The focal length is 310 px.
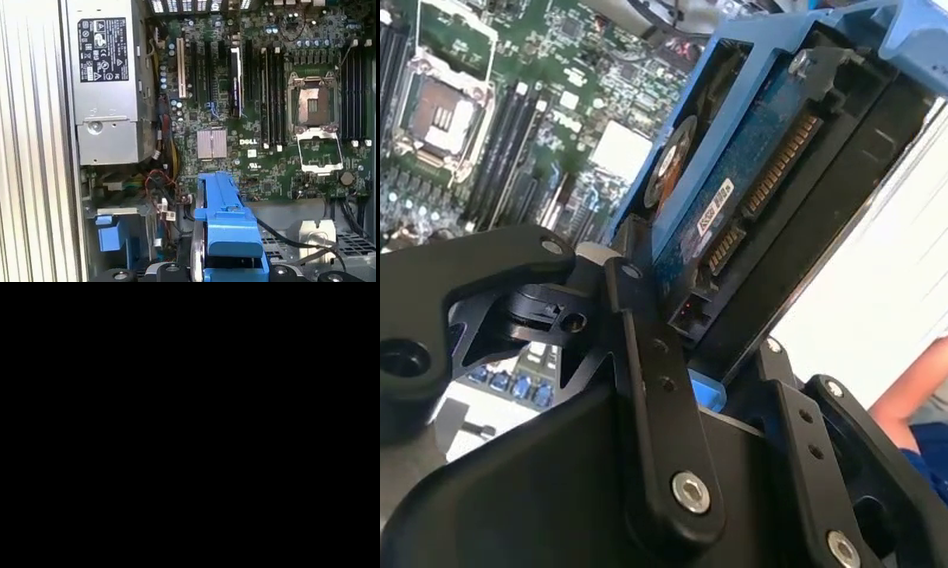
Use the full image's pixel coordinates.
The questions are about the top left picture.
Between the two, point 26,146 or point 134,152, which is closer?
point 134,152

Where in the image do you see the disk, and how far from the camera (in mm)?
(227, 238), 99 mm

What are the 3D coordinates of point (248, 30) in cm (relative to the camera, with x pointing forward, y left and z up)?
(47.3, -9.3, 16.9)

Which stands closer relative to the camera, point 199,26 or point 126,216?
point 126,216

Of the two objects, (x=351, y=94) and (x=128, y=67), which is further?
(x=351, y=94)

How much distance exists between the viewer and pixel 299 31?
47.1cm

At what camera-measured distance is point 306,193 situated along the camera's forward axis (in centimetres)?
48.2

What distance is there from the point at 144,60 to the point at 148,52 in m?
0.037

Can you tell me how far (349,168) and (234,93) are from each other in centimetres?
23.7

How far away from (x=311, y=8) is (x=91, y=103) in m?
0.351

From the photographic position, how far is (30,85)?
19.78 inches

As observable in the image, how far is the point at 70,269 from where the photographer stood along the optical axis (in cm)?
51.5

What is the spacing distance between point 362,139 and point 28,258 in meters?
0.583

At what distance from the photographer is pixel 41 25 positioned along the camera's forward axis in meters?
0.496

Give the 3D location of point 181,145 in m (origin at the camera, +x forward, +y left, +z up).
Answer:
(0.482, 0.010, -0.008)

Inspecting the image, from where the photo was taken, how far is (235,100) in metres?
0.404

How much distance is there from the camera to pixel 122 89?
0.329m

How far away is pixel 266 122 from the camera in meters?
0.472
